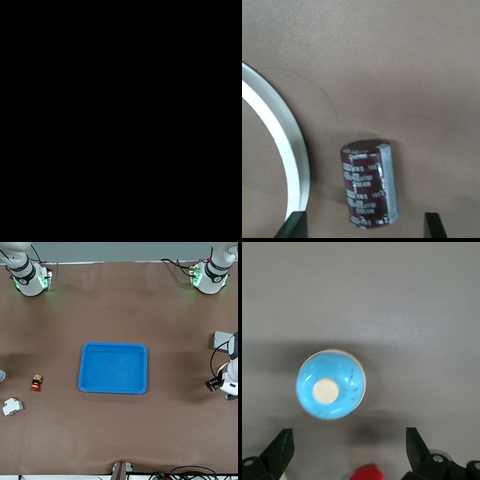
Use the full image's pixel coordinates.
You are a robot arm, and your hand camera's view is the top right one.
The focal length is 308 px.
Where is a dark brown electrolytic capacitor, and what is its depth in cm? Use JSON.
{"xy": [369, 183], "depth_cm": 17.0}
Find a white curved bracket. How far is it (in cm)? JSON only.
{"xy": [279, 127], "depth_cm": 16.9}
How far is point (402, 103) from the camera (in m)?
0.19
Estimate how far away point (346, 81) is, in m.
0.19
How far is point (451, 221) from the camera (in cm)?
20.2
